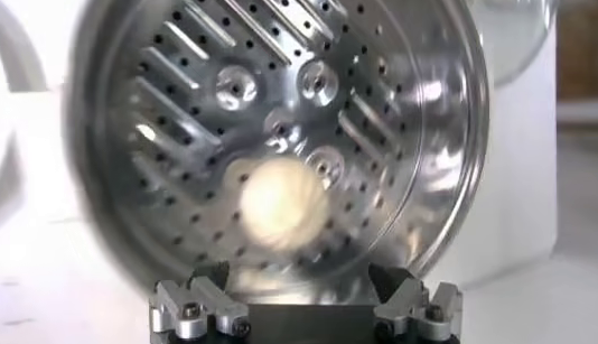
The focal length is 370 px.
**Question:** Guess how far the baozi located at [281, 203] is from the lens. Use centimetres. Reply in plain English.
**Answer:** Maybe 29 cm.

**Question:** Range to point [319, 291] (centimetres)? Reply in plain English.
**Answer:** I'd say 31 cm.

**Question:** How far does the basket located at [413, 89] lie from the point of view of this shot (centimetres)? Reply in plain English.
**Answer:** Roughly 35 cm.

**Question:** What's the depth of point [377, 140] in this frame (centimetres)? Reply in plain English.
**Answer:** It's roughly 35 cm from the lens.

**Question:** Tell me the distance from the camera to point [587, 268]. Use centimetres. Reply in plain English.
**Answer:** I'd estimate 58 cm.

**Question:** Distance of the basket located at [413, 89] relative to the baozi located at [281, 203] (centimetres)? Reply in plain English.
**Answer:** Close to 17 cm.

**Question:** Is point [158, 27] located more distant from the camera compared to point [103, 226]?
**Answer:** yes

**Question:** Need depth of point [484, 3] from the camera. Use centimetres. Reply in plain English.
**Answer:** Close to 56 cm.

